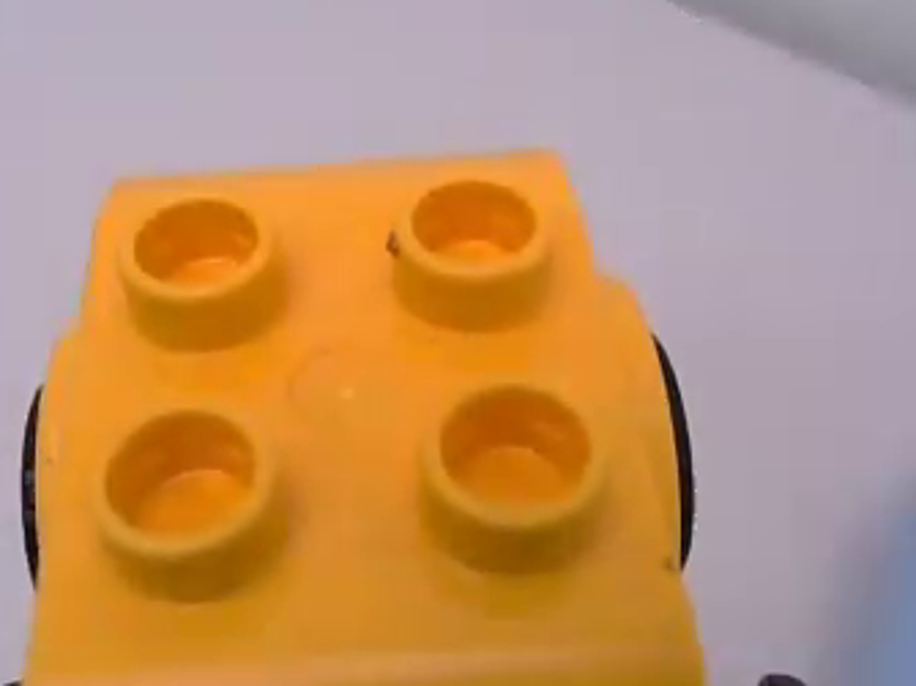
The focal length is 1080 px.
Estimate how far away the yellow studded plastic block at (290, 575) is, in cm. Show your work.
Physical size ≈ 4.1 cm
Endpoints: (39, 575), (676, 575)
Size in pixels = 676 − 39 = 637 px
Depth = focal length × physical size / size in pixels = 1080 × 4.1 / 637 = 7.0 cm
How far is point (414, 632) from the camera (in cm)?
6.6
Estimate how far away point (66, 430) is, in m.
0.076
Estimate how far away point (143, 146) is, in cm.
28.3
